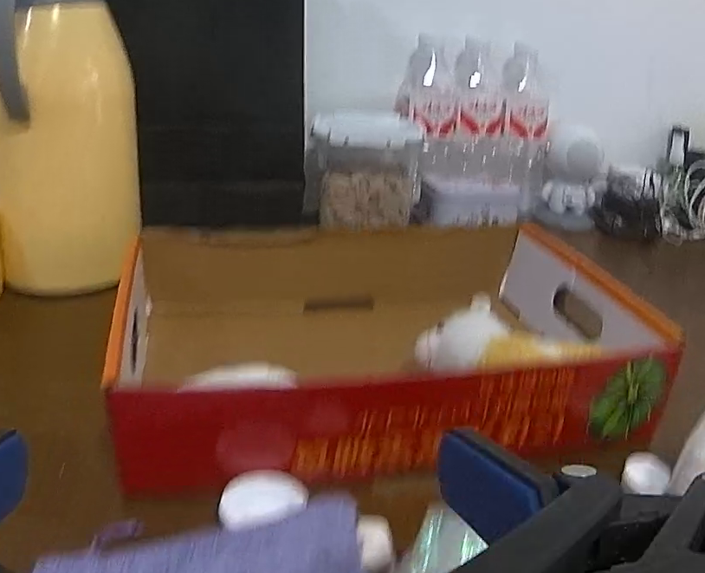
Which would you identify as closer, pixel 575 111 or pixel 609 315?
pixel 609 315

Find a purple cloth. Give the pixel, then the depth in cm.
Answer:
(212, 563), 23.5 cm

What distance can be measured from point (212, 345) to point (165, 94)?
30.0 cm

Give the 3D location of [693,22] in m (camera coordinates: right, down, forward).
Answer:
(0.520, -0.376, 0.804)

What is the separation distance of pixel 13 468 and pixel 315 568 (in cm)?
13.6

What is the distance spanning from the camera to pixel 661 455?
367 mm

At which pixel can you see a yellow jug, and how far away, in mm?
[61, 155], 484 mm

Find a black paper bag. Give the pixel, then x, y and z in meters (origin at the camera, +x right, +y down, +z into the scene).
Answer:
[212,77], at (-0.137, -0.212, 0.620)

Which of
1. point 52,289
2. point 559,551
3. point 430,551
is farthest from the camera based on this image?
point 52,289

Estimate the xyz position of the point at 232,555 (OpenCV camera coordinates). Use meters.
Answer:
(-0.044, 0.106, 0.236)

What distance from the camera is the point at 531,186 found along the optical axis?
0.815 m

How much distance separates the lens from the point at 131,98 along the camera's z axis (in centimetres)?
53.4

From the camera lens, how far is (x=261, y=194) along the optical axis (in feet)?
2.200

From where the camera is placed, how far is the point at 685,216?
0.819m

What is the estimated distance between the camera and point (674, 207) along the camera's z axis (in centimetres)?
82.4

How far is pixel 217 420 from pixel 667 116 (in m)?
0.834

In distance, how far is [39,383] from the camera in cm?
39.2

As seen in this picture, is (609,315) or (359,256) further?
(359,256)

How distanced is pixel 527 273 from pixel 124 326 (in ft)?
1.106

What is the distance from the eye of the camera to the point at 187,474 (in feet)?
0.982
